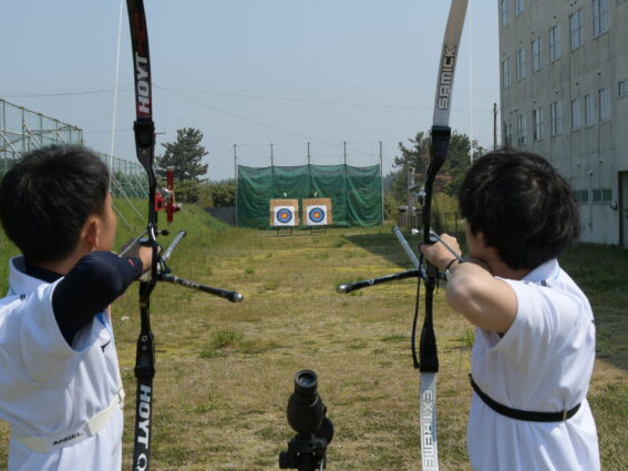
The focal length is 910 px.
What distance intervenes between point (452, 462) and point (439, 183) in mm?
67138

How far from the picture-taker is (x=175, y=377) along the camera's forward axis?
7.59 m

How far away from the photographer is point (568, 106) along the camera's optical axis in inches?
1101

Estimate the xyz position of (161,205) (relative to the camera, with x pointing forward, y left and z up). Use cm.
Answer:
(321, 53, 10)

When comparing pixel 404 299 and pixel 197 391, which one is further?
pixel 404 299

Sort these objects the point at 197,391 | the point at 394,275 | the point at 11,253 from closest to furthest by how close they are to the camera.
the point at 394,275 < the point at 197,391 < the point at 11,253

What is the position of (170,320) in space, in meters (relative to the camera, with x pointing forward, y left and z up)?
(10.95, 1.69, -1.01)

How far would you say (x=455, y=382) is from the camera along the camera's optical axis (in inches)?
279

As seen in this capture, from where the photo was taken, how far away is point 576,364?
83.1 inches

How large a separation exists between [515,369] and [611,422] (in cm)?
392

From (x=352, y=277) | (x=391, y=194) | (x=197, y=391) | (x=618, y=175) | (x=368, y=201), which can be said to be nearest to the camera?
(x=197, y=391)

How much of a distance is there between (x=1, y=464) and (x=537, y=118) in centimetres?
2858

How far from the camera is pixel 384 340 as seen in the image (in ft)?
30.5

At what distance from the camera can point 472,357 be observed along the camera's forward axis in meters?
2.35

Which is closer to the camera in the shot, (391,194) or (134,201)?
(134,201)

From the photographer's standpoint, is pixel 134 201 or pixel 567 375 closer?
pixel 567 375

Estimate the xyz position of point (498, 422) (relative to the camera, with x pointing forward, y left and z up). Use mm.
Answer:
(2163, -444, -450)

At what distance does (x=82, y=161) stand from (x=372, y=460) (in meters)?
3.27

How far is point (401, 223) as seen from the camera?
116ft

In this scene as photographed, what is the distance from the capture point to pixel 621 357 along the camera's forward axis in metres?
7.98

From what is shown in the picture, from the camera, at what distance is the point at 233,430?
589cm

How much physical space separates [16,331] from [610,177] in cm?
2407

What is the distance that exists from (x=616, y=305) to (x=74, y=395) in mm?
10515
